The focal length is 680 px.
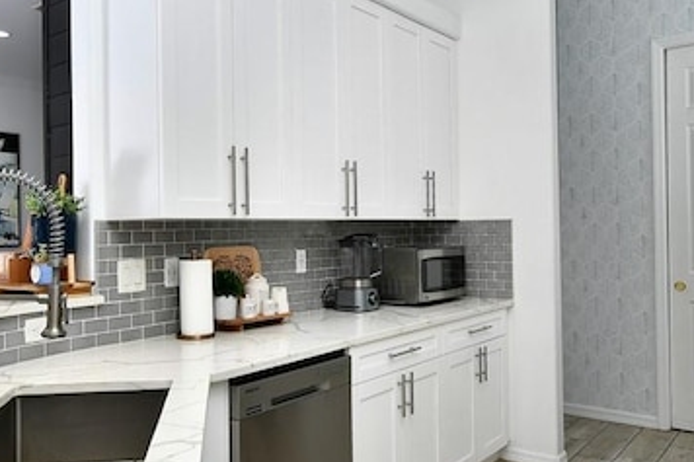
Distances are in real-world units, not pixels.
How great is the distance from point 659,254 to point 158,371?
3.38 meters

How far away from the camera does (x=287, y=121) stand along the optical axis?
8.79 ft

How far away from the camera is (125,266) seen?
2.41 metres

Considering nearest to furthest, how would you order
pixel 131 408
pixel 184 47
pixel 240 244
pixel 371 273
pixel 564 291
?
pixel 131 408 < pixel 184 47 < pixel 240 244 < pixel 371 273 < pixel 564 291

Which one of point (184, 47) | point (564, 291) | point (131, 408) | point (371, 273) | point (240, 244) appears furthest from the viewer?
point (564, 291)

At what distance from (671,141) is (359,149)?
2234 millimetres

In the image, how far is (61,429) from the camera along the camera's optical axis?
1.76 meters

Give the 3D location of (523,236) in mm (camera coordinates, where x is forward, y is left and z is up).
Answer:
(3739, -935, -28)

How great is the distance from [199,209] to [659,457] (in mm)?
2948

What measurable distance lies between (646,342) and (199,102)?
3.31 m

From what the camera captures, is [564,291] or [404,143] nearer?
[404,143]

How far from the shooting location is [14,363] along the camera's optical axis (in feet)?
6.50

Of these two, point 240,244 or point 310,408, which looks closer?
point 310,408

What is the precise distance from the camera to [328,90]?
9.52 ft

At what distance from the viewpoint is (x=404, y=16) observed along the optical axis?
3411 mm

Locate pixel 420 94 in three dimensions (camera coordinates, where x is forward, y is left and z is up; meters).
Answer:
(3.53, -0.37, 0.71)

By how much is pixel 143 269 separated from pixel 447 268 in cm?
174

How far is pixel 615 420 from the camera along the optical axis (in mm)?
4446

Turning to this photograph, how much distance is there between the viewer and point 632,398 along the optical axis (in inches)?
174

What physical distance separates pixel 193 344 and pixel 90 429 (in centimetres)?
62

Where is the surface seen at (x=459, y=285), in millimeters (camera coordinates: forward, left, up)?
(3773, -600, -294)

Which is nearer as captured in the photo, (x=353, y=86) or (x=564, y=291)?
(x=353, y=86)

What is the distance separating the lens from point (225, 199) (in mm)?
2387
